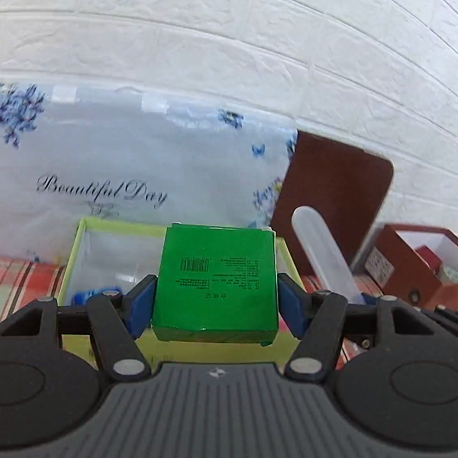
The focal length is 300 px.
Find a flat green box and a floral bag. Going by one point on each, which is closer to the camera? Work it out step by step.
Flat green box: at (217, 281), depth ≈ 13.6 cm
Floral bag: at (108, 176), depth ≈ 34.8 cm
Depths: 13.6 < 34.8
Closer: flat green box
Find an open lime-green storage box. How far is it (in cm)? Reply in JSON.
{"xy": [72, 256], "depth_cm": 29.8}
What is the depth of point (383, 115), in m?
0.405
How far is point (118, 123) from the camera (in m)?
0.319
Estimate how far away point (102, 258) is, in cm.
38.7
